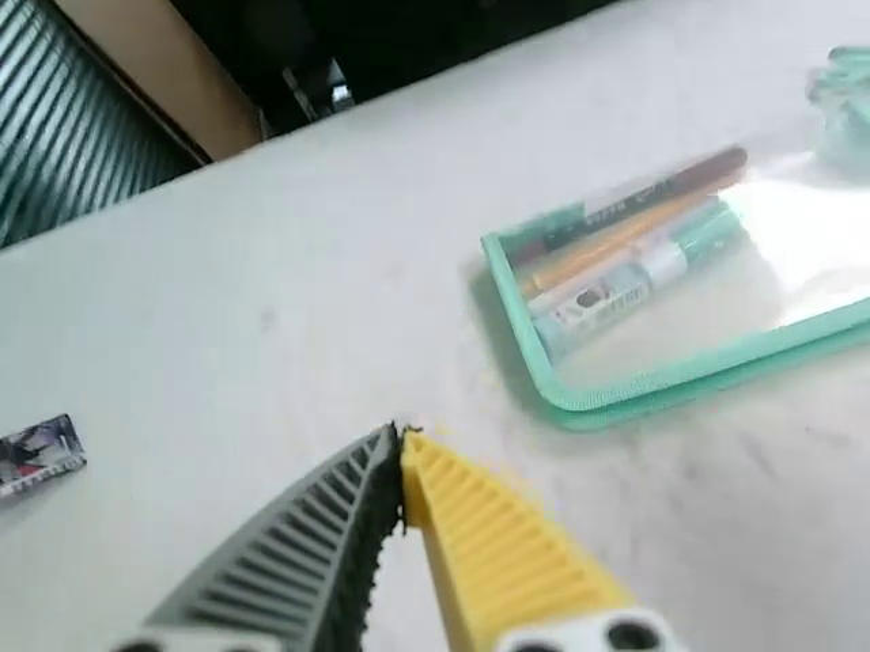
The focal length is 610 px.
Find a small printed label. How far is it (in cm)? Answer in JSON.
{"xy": [34, 450], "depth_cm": 35.2}
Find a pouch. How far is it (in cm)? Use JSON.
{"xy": [653, 387], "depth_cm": 27.9}
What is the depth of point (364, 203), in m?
0.436
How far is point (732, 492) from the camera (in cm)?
24.5
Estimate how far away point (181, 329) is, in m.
0.407
